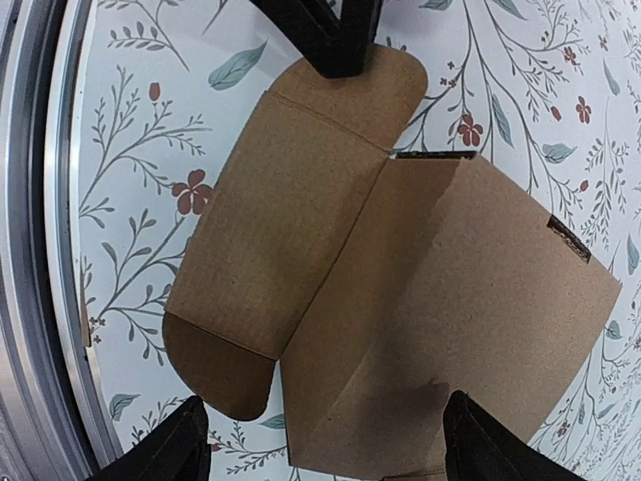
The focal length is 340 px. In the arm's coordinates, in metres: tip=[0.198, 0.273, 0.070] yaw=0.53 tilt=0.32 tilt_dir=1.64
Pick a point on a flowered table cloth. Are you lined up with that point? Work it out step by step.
Flowered table cloth: at (535, 79)
Spot straight below the gripper: (326, 414)
Offset right in the image ≈ 0.132 m
Offset up in the image ≈ 0.130 m
Image right, in the arm's axes = (cos(yaw), sin(yaw)) = (cos(0.53), sin(0.53)) = (0.863, 0.506)
Image up, in the arm's axes = (-sin(yaw), cos(yaw)) = (-0.506, 0.863)
Move = offset right * image right + offset up * image up = 0.132 * (0.863, 0.506) + 0.130 * (-0.506, 0.863) = (0.048, 0.179) m
New position = tip + move = (0.198, 0.273) + (0.048, 0.179) = (0.246, 0.452) m
Length of the move = sqrt(0.048^2 + 0.179^2) = 0.185 m
Lined up (within 0.02 m)? 0.185 >= 0.02, so no
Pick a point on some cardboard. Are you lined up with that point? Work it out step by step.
Cardboard: at (399, 281)
Spot straight below the gripper: (326, 414)
Offset right in the image ≈ 0.020 m
Offset up in the image ≈ 0.042 m
Image right, in the arm's axes = (cos(yaw), sin(yaw)) = (cos(0.53), sin(0.53)) = (0.863, 0.506)
Image up, in the arm's axes = (-sin(yaw), cos(yaw)) = (-0.506, 0.863)
Move = offset right * image right + offset up * image up = 0.020 * (0.863, 0.506) + 0.042 * (-0.506, 0.863) = (-0.004, 0.046) m
New position = tip + move = (0.198, 0.273) + (-0.004, 0.046) = (0.194, 0.319) m
Length of the move = sqrt((-0.004)^2 + 0.046^2) = 0.046 m
Lined up (within 0.02 m)? 0.046 >= 0.02, so no
